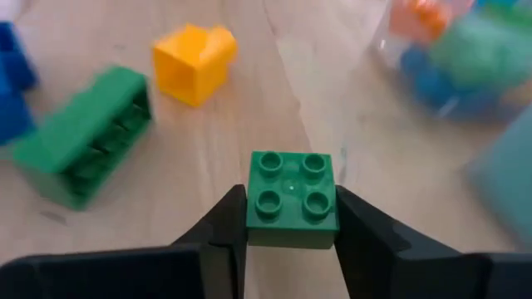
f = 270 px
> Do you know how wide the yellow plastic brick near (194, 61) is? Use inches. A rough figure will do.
Approx. 2 inches
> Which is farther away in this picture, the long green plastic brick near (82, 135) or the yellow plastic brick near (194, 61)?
The yellow plastic brick
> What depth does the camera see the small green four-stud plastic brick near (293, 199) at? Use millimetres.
Approx. 93 millimetres
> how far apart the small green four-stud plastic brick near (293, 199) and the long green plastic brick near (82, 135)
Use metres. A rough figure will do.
Approx. 0.09 metres
